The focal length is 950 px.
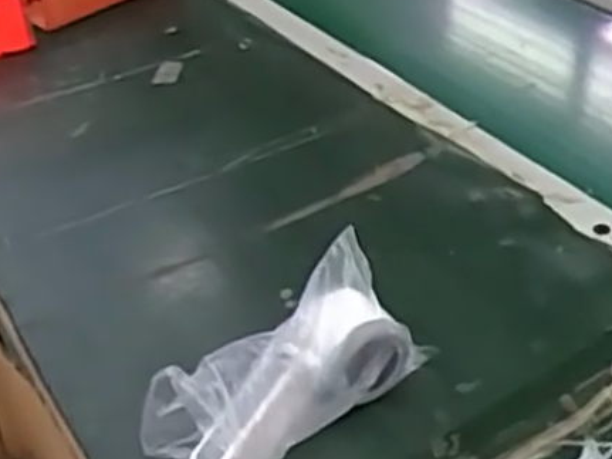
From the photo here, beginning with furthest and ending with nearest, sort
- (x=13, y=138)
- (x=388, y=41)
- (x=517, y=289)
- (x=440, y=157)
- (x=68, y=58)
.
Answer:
(x=388, y=41)
(x=68, y=58)
(x=13, y=138)
(x=440, y=157)
(x=517, y=289)

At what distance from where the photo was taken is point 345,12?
70.15 inches

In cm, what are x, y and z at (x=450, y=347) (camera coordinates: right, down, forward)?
(10.0, 8.1, 65.7)

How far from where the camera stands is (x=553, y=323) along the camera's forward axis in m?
0.666

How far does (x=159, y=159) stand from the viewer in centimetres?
86.2

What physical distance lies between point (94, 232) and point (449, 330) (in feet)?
1.037

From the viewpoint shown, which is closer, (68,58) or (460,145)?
(460,145)

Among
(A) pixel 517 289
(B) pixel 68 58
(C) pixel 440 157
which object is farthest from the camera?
(B) pixel 68 58

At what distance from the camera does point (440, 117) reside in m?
0.899

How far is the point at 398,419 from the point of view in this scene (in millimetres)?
619

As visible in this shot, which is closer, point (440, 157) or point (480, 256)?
point (480, 256)

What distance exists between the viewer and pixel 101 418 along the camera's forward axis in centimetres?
62.8

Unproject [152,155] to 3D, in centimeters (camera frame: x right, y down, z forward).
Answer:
(-13.8, -6.7, 87.1)

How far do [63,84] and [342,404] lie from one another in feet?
1.893

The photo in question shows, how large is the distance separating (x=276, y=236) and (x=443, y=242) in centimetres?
14.2

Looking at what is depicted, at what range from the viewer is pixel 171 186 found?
83.7cm

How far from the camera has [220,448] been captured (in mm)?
556

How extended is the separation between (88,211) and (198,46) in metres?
0.328

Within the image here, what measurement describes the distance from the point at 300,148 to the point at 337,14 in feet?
3.210

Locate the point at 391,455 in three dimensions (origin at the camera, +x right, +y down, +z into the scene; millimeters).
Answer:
(53, 139, 594)

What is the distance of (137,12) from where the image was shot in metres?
1.155

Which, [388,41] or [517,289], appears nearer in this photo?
[517,289]

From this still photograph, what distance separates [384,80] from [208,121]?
18.5 centimetres
